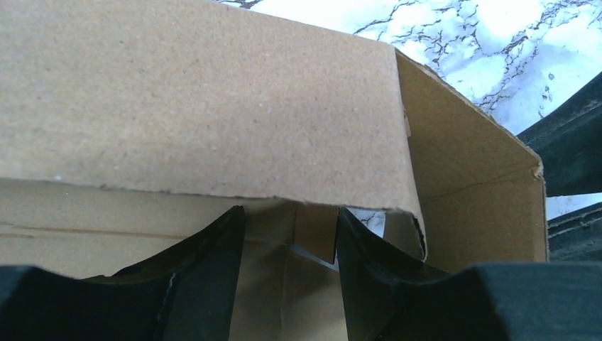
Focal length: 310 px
[request] Could you check if pixel <581, 143> is closer to the camera than 15 centimetres?
[reply] Yep
[request] Can you tell how far pixel <556, 153> is from the camera?
[reply] Pixel <556, 153> appears at a camera distance of 10.2 centimetres.
[request] checking depth order, pixel <218, 27> or pixel <213, 231> nearer the camera?
[reply] In the comparison between pixel <218, 27> and pixel <213, 231>, the closer to the camera is pixel <218, 27>.
[request] Length of the straight line joining pixel <218, 27> and pixel <581, 143>?
[reply] In the real scene, pixel <218, 27> and pixel <581, 143> are separated by 11.8 centimetres, point to point.
[request] Tell me if pixel <190, 36> is nearer to the camera than 5 centimetres.
[reply] Nope
